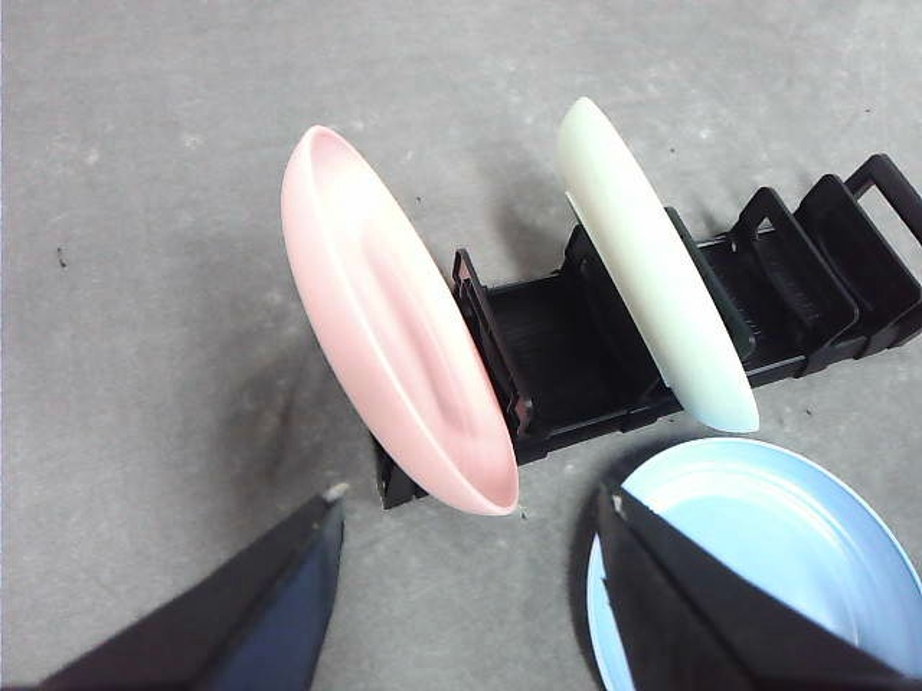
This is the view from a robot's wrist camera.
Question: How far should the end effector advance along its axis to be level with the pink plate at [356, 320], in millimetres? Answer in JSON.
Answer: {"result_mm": 105}

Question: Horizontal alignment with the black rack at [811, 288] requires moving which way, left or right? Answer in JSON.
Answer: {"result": "right"}

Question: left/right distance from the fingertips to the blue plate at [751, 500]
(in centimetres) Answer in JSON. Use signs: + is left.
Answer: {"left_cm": -17.1}

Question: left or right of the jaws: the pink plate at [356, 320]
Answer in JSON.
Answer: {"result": "left"}

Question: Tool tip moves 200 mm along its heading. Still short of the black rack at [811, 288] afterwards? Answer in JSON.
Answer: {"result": true}

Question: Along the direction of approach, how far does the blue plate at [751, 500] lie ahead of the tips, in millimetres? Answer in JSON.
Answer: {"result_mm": 242}

